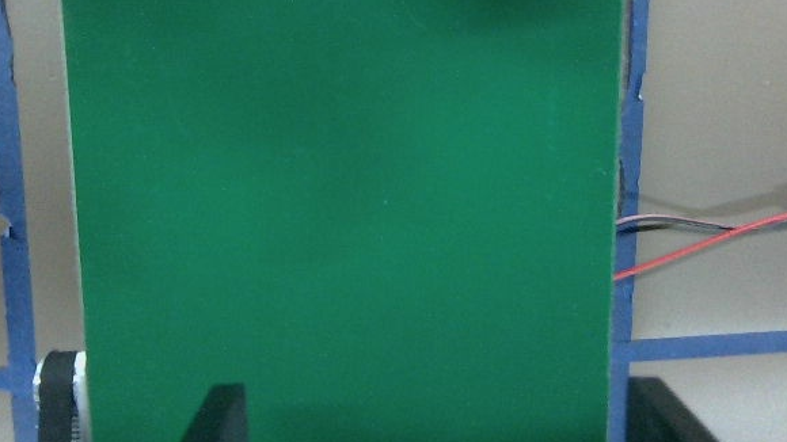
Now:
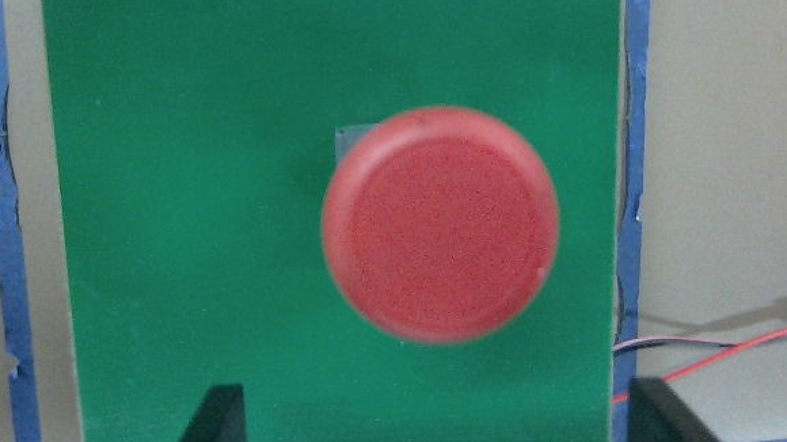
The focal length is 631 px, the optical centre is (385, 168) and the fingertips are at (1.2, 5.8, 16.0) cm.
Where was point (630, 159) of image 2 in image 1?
[633, 36]
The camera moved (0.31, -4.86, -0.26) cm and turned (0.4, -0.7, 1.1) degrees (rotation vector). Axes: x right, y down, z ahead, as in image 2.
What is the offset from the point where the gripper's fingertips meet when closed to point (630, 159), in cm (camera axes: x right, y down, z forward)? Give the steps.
In image 1: (633, 36)
Lens distortion: small
With the camera's turn undone = (633, 36) rotated by (-0.4, 0.7, -1.1) degrees = (639, 35)
Shift in y = 35 - 159 = -124 px
Pixels from centre = 35 - 168 = -133 px
Depth = (focal length × move down - pixels from centre × move ahead) / shift = (631 × (-4.86) - (-133) × (-0.26)) / (-124) = (-3066.66 - 34.58) / (-124) = -3101.24 / (-124) = 25.0 cm
Right of the camera = (x - centre x) × depth / focal length = (630 - 385) × 25.0 / 631 = 9.7 cm
Down from the camera = (y - centre y) × depth / focal length = (159 - 168) × 25.0 / 631 = -0.4 cm
Offset = (right, down, depth) - fingertips = (9.7, -0.4, 25.0) - (1.2, 5.8, 16.0) = (8.5, -6.2, 9.0) cm
If I closed now, would that point be between the fingertips? no
